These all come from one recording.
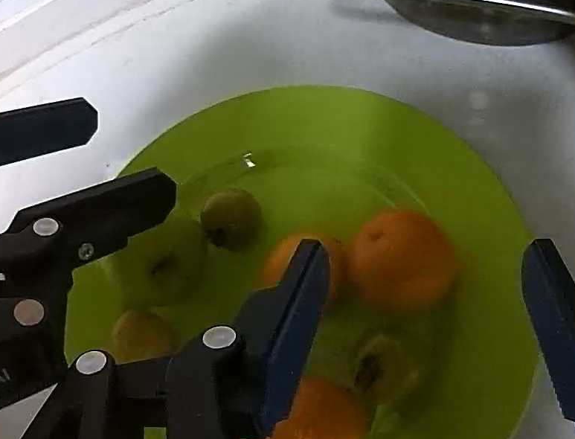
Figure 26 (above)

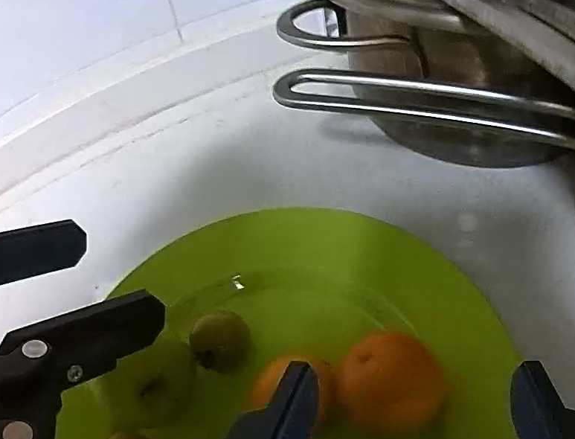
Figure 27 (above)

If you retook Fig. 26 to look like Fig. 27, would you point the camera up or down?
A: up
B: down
A

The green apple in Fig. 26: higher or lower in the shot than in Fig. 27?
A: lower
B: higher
B

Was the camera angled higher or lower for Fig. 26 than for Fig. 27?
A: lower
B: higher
A

